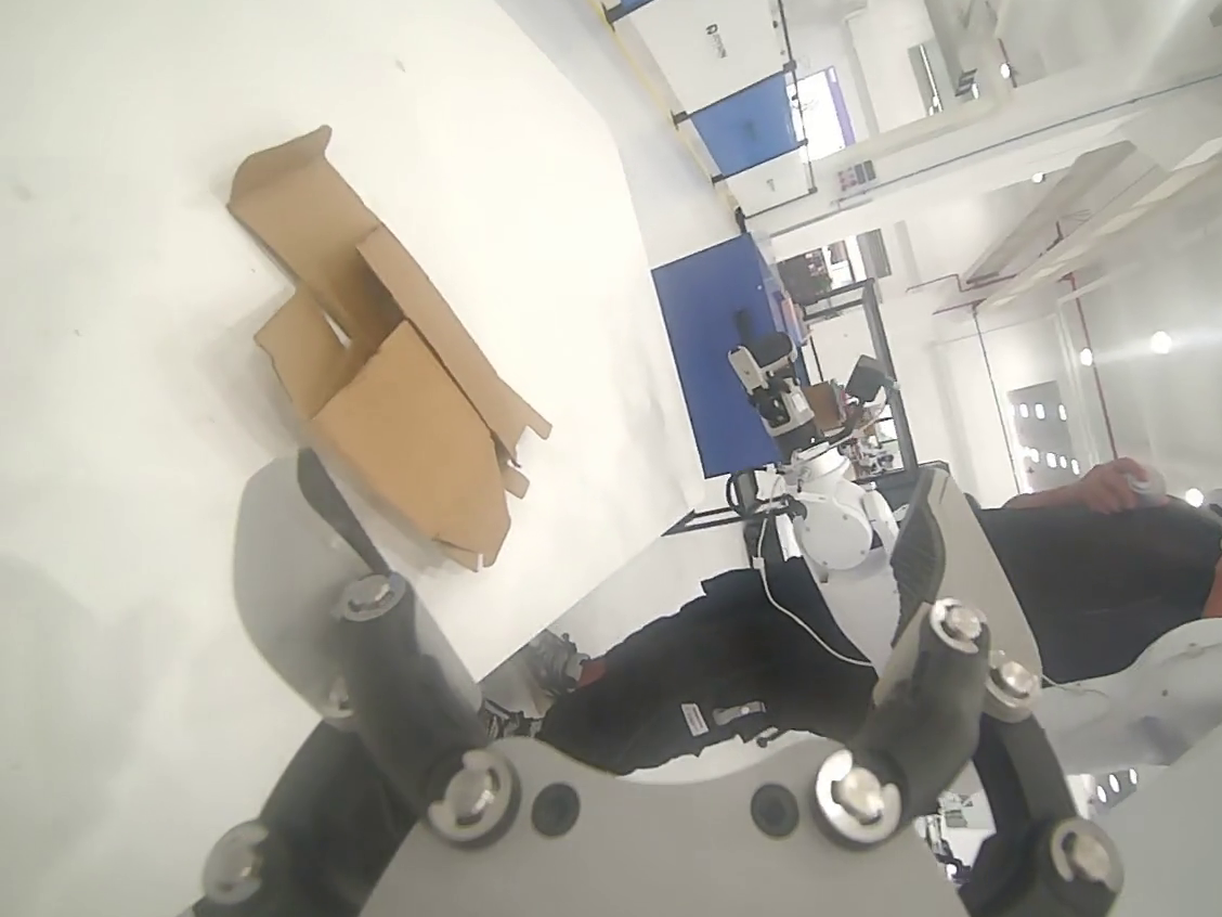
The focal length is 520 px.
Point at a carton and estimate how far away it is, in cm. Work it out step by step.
Location: (392, 366)
Edges: (237, 171), (506, 532)
Span in pixels = √((506 - 237)² + (532 - 171)²) = 450 px
Real span ≈ 22.7 cm
Distance = focal length · real span / span in pixels = 520 · 22.7 / 450 = 26.2 cm
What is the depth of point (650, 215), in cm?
332.8
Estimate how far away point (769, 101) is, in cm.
464.6
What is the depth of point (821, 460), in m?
0.571
